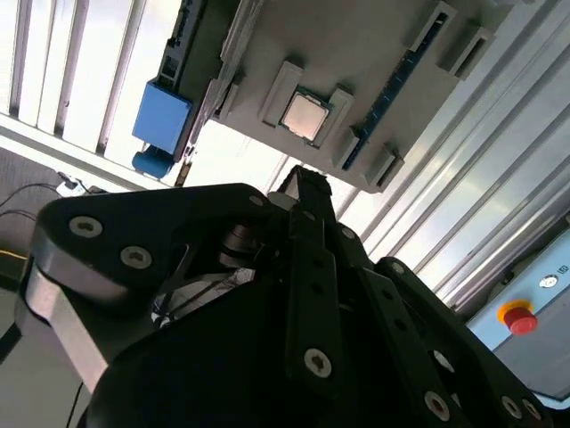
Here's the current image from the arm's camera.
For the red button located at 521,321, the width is 3 cm.
